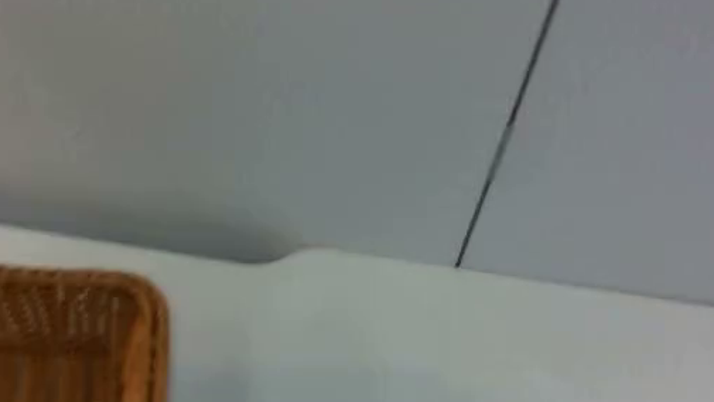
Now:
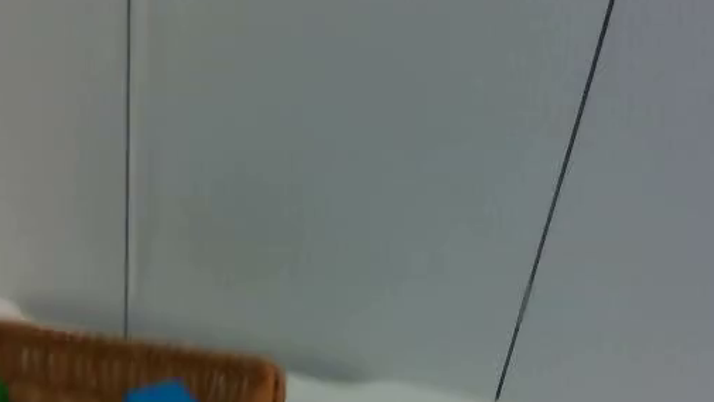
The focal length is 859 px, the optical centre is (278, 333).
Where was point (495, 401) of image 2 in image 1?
[457, 266]
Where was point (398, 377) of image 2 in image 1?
[327, 238]
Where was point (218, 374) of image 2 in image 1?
[76, 297]
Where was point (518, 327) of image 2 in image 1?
[487, 180]
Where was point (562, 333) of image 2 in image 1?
[547, 186]
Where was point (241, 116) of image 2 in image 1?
out of view
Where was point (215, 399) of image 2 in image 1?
[77, 331]
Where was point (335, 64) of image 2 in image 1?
out of view
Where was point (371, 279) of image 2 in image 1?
[280, 125]
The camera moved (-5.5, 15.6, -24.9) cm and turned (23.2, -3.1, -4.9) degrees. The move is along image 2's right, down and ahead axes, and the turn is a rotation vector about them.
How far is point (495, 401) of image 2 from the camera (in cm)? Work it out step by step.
Same point in image 1: (457, 266)
Lens distortion: small
With the camera's turn undone = (457, 266) rotated by (-23.2, 3.1, 4.9) degrees = (508, 645)
Disparity in y = 645 - 401 = 244 px
Pixels from centre = 645 - 333 = 312 px
Depth = (focal length · move down - pixels from centre · move ahead) / disparity = (859 · 15.6 - 312 · (-24.9)) / 244 = (13400.4 - (-7768.8)) / 244 = 21169.2 / 244 = 86.8 cm
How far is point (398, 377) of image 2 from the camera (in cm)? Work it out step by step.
Same point in image 1: (327, 238)
Lens distortion: small
With the camera's turn undone = (327, 238) rotated by (-23.2, 3.1, 4.9) degrees = (370, 601)
Disparity in y = 601 - 377 = 224 px
Pixels from centre = 601 - 333 = 268 px
Depth = (focal length · move down - pixels from centre · move ahead) / disparity = (859 · 15.6 - 268 · (-24.9)) / 224 = (13400.4 - (-6673.2)) / 224 = 20073.6 / 224 = 89.6 cm
